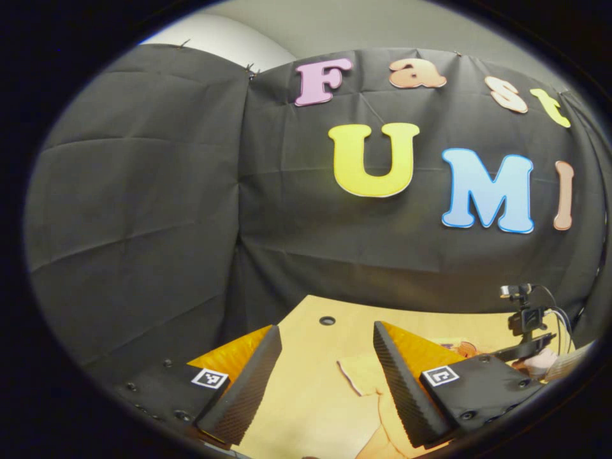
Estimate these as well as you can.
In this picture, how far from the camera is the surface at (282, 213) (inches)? 36.2 in.
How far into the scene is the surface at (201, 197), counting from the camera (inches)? 33.2 in.
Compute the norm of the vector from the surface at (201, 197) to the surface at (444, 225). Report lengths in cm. 101.8 cm.
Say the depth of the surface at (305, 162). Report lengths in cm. 87.1 cm.
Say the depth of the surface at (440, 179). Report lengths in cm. 61.4 cm.
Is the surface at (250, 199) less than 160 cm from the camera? Yep.
